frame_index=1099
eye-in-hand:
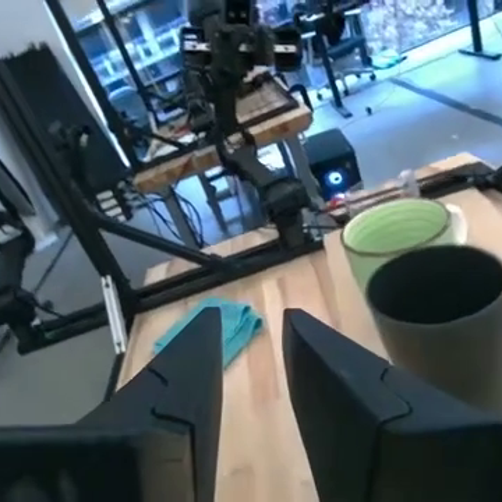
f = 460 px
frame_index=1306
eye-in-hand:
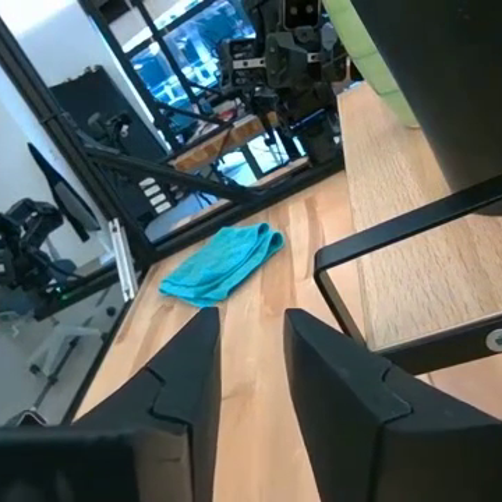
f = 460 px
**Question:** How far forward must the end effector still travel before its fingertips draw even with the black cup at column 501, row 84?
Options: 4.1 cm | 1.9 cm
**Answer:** 4.1 cm

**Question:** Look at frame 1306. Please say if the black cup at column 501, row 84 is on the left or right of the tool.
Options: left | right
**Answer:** right

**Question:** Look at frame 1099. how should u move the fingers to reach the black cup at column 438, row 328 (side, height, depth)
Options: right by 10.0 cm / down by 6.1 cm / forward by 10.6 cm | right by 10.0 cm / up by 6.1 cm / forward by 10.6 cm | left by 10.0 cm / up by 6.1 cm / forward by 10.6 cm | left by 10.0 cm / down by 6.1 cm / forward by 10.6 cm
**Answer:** right by 10.0 cm / down by 6.1 cm / forward by 10.6 cm

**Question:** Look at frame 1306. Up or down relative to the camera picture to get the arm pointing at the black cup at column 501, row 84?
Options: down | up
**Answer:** up

